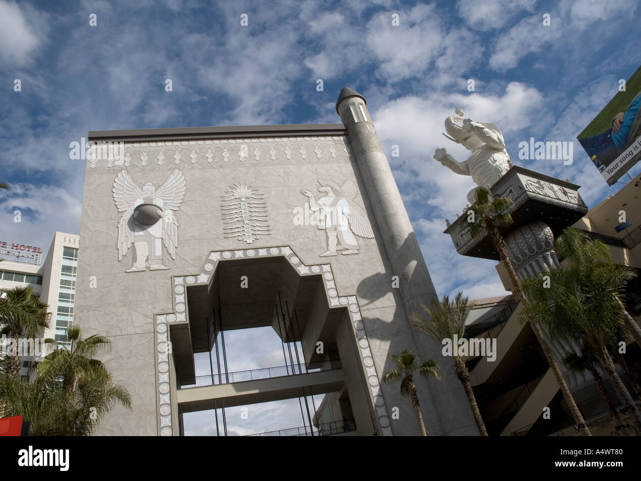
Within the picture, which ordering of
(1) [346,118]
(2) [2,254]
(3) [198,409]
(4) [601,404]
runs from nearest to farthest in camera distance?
(4) [601,404] → (3) [198,409] → (1) [346,118] → (2) [2,254]

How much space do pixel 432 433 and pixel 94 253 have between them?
16.5m

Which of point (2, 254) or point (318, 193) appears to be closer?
point (318, 193)

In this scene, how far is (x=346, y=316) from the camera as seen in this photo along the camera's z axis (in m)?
21.7

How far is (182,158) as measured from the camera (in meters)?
25.2

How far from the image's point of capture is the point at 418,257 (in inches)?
910

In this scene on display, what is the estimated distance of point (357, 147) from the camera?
2714 cm

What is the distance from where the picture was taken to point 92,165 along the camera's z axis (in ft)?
80.0

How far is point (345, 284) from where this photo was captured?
22281 millimetres

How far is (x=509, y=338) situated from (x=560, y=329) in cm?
739

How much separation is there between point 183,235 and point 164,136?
6446 mm

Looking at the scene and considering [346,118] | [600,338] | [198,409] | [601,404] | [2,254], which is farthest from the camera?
[2,254]

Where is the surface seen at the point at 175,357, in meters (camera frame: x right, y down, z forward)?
(-7.11, 5.75, 23.50)

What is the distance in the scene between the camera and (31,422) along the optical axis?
39.9 ft

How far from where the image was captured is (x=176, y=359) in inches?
942

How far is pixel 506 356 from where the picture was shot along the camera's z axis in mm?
21501

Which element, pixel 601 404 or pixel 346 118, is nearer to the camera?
pixel 601 404

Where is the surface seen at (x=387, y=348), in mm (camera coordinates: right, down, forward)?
(2921, 4694, 20797)

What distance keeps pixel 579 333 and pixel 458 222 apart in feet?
32.2

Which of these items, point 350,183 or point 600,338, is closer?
point 600,338

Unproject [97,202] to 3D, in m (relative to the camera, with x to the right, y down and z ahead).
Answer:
(-10.82, -1.84, 23.17)

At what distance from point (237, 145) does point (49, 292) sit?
149 ft

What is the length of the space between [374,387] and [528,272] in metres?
8.09
